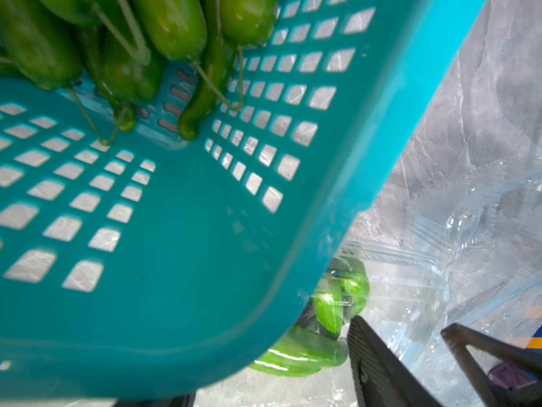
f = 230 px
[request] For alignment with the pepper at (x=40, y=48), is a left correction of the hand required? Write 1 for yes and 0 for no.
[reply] 1
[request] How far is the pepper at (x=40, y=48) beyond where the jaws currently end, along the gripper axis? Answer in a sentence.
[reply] The remaining forward travel before the fingers are even with the pepper at (x=40, y=48) is 39 millimeters.
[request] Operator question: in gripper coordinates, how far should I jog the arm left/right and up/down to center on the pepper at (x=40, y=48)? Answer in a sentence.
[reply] The gripper should go 91 millimeters to the left and 97 millimeters up.
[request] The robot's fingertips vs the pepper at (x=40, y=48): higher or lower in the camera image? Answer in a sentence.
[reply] In the camera image, the robot's fingertips appear lower than the pepper at (x=40, y=48).
